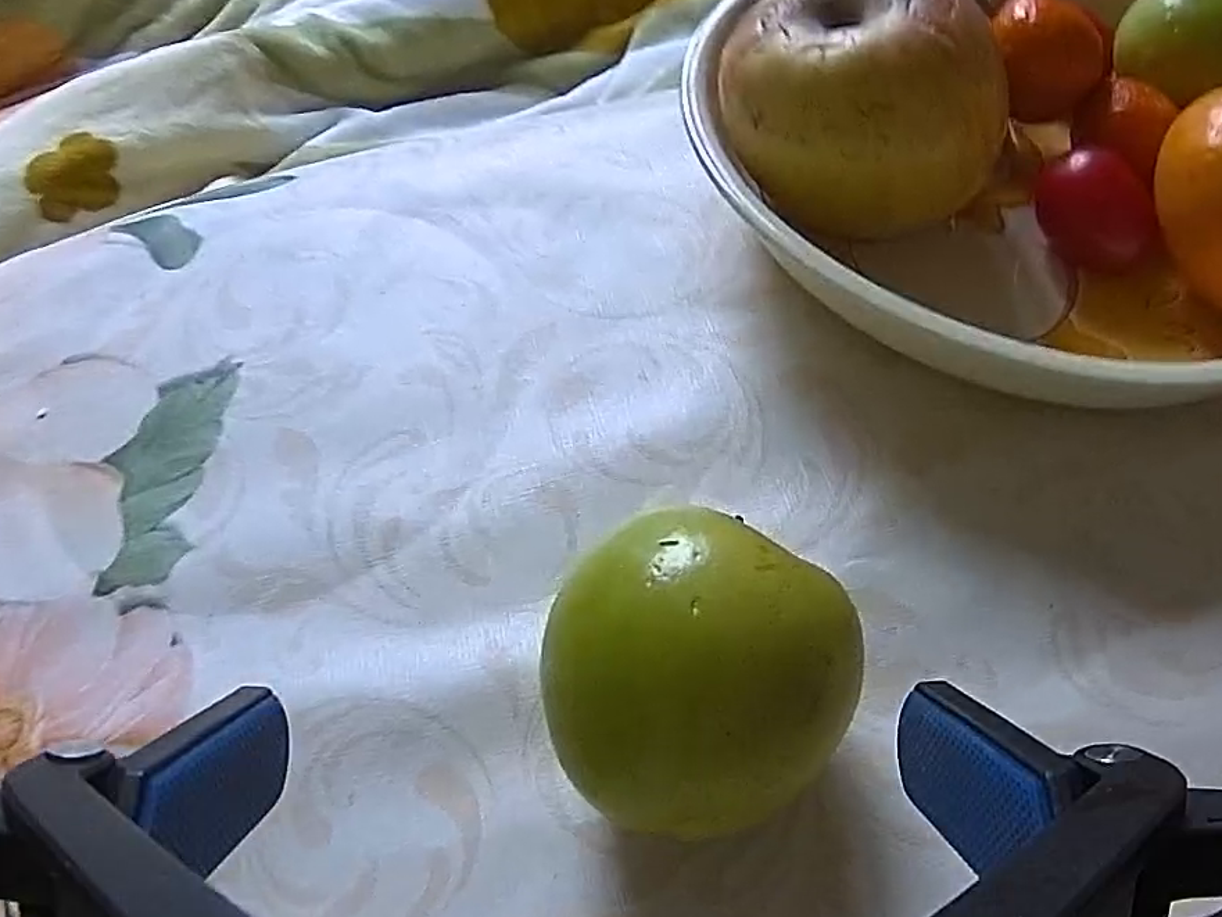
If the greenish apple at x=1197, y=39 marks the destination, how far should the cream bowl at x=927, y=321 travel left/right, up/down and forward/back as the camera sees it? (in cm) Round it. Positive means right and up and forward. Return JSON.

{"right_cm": 10, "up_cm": 9, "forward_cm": 4}

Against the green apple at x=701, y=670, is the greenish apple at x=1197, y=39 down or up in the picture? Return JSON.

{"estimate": "up"}

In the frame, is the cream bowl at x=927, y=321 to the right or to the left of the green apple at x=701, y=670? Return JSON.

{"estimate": "right"}

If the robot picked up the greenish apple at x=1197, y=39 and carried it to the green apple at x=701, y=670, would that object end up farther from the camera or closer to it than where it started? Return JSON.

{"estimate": "closer"}

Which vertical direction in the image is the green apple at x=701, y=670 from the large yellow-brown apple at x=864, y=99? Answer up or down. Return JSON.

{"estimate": "down"}

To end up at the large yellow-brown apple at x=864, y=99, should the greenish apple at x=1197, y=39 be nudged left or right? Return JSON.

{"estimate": "left"}

